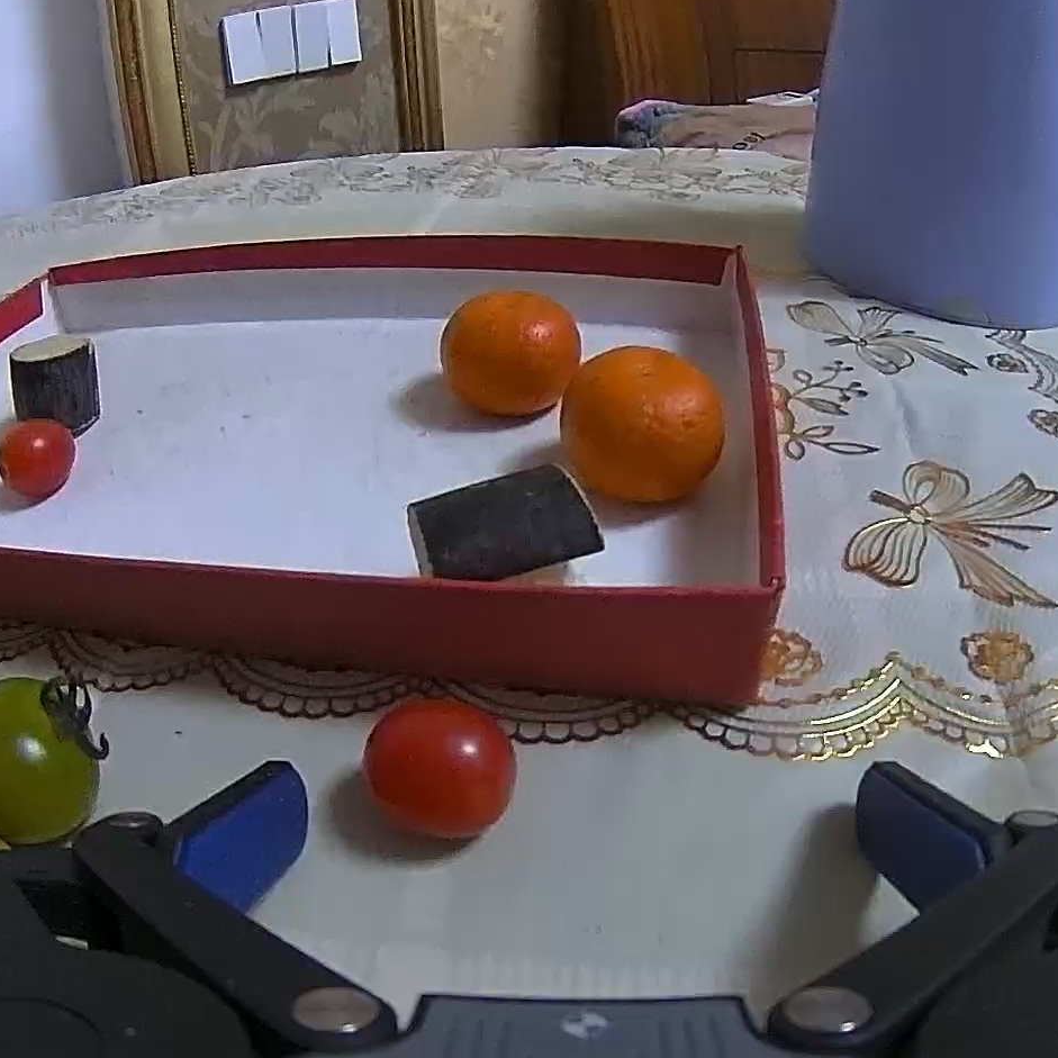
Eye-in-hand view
If only the right half of the picture were kept, would the tall blue kettle be cropped out? No
If a robot sorting these two by position mixed up its rule and ordered them right-to-left instead of left-to-right, which comes first, the tall blue kettle or the red tomato @ 439,763? The tall blue kettle
Turn the photo upside down with a half-turn. Is the red tomato @ 439,763 then to the left or right of the round orange fruit @ 639,413? Right
Adding atmospheric haze in post, where far objects fade toward gray, which of the tall blue kettle or the round orange fruit @ 639,413 would fade more toward gray? The tall blue kettle
Trimming the image from the top edge downward, which of the red tomato @ 439,763 or the tall blue kettle stays visible longer? The red tomato
Sweeping upward from the bottom border of the picture, would the tall blue kettle be reached after the red tomato @ 439,763? Yes
